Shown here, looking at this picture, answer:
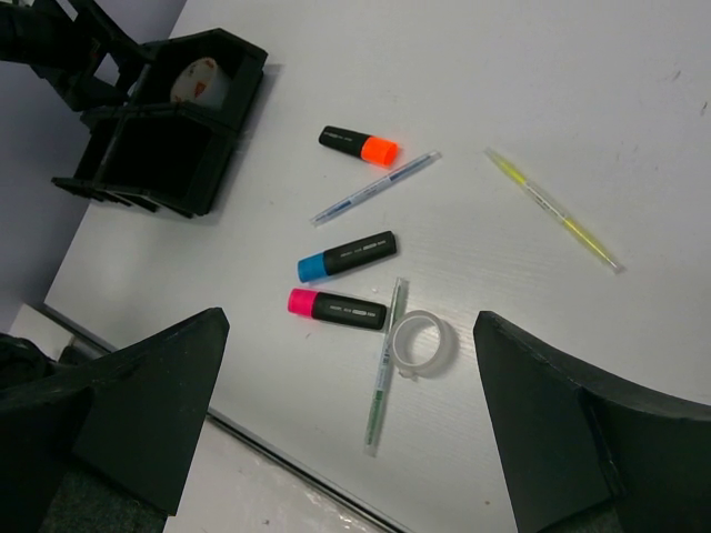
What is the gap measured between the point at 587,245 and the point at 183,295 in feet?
1.498

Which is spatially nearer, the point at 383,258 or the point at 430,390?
the point at 430,390

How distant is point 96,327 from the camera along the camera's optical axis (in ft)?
2.049

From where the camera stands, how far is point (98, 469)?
80mm

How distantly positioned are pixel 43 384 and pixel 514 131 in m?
0.393

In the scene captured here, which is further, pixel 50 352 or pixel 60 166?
pixel 60 166

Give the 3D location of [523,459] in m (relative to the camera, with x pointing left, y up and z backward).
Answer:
(-0.038, -0.047, -0.103)

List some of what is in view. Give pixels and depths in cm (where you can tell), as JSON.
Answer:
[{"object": "pale pen", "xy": [374, 188], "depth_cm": 44.4}, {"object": "clear tape ring", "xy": [421, 343]}, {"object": "green pen", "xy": [383, 379], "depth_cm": 37.5}, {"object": "yellow pen", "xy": [552, 211], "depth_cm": 35.0}]

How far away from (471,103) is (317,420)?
33.5cm

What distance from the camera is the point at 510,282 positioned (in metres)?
0.350

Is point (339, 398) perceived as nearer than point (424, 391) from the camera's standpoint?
No

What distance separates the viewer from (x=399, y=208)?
427 millimetres

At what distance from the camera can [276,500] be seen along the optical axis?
38.8cm

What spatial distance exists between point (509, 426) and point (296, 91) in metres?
0.540

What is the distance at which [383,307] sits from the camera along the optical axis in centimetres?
39.3

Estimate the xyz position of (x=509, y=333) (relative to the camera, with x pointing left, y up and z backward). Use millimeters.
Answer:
(-38, -19, -116)

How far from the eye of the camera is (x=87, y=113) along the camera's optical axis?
0.681 m

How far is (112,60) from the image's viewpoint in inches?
30.58
